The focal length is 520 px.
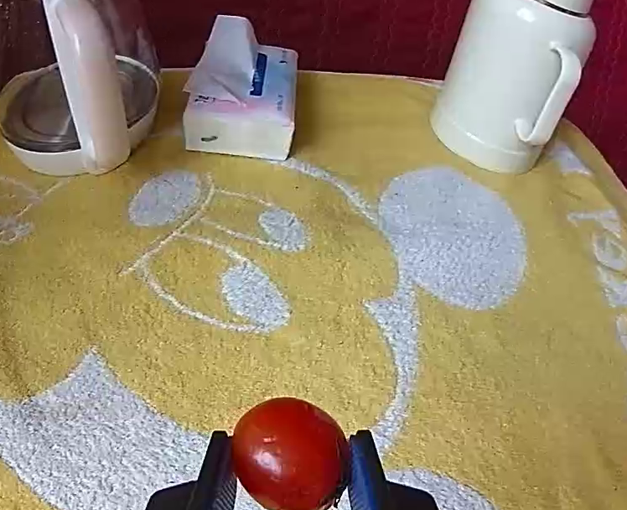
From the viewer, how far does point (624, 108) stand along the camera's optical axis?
987 mm

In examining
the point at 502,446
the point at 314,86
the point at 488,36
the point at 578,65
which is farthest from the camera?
the point at 314,86

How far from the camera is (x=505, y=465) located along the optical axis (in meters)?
0.30

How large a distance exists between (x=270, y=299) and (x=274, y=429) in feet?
0.81

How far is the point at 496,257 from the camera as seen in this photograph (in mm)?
415

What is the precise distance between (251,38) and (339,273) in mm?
253

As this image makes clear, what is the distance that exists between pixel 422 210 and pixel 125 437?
0.30 m

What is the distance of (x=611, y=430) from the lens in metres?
0.32

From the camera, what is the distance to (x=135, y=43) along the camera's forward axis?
1.364 ft

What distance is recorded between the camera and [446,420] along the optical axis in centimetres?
31.4

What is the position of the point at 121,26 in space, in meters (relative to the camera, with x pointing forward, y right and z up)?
(0.385, -0.157, 0.197)

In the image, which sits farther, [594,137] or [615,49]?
[594,137]

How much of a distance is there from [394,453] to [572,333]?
19.0cm

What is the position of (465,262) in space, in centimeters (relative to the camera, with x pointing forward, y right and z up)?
(40.4, 12.2, -0.5)

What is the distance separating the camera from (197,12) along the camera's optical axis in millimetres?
828

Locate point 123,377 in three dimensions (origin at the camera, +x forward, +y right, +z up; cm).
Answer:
(30.0, -11.9, -7.5)

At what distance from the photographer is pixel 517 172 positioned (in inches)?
19.75

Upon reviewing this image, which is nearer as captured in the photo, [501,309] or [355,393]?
[355,393]

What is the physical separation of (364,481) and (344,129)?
1.436 feet

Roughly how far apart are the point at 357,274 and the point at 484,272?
0.357 feet

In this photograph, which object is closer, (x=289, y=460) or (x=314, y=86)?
(x=289, y=460)

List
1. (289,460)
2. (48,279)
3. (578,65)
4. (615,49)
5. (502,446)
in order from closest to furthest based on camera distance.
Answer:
1. (289,460)
2. (502,446)
3. (48,279)
4. (578,65)
5. (615,49)

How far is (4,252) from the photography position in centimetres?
33.7
